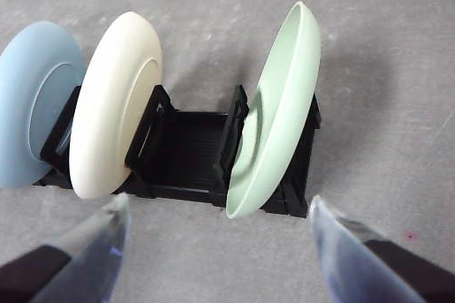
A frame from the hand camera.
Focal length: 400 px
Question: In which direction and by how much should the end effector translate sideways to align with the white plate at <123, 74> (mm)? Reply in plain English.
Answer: That's 85mm left.

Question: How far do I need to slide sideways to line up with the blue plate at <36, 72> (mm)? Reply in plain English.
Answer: 196mm left.

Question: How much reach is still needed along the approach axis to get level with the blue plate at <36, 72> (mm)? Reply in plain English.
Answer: 304mm or so.

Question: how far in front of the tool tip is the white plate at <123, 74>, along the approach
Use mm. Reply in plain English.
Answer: About 226mm along the axis.

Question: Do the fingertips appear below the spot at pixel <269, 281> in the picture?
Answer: No.

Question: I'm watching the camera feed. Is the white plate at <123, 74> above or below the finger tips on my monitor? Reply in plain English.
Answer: In the shot, the white plate at <123, 74> is above the finger tips.

